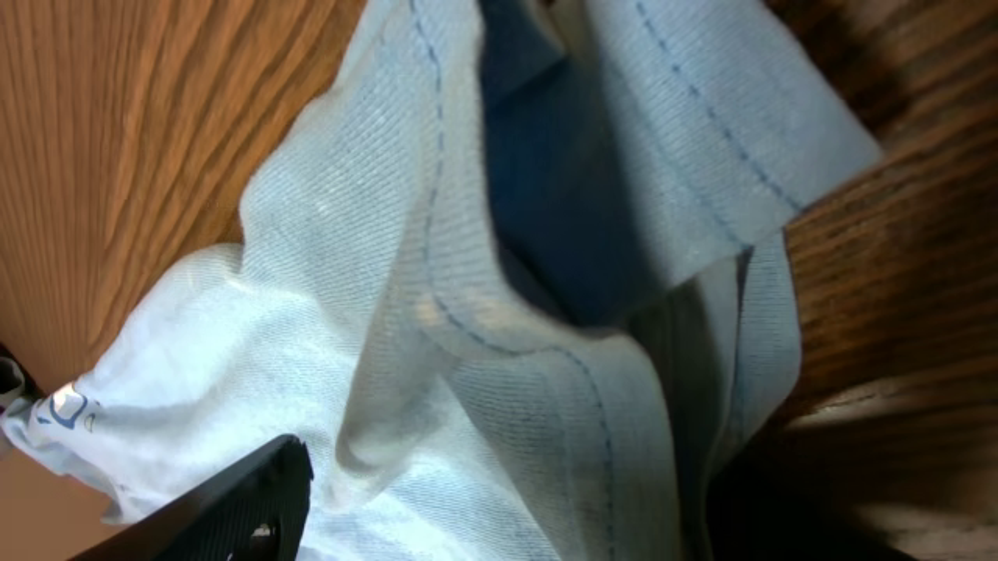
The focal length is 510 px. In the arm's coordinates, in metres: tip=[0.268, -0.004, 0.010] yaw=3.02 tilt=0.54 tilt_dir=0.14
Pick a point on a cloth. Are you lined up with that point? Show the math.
Cloth: pixel (546, 170)
Spot straight below the gripper: (541, 395)
Gap right in the picture ≈ 0.002 m
Gap up in the picture ≈ 0.055 m
Picture right, in the arm's axes = (cos(yaw), sin(yaw)) = (cos(3.02), sin(3.02)) = (-0.993, 0.121)
Picture up, in the arm's axes = (-sin(yaw), cos(yaw)) = (-0.121, -0.993)
Move = gap right * picture right + gap up * picture up = 0.002 * (-0.993, 0.121) + 0.055 * (-0.121, -0.993) = (-0.009, -0.054) m
New position = tip + move = (0.268, -0.004) + (-0.009, -0.054) = (0.259, -0.058) m
Distance to move = sqrt((-0.009)^2 + (-0.054)^2) = 0.055 m
Lined up (within 0.02 m)? 0.055 >= 0.02, so no
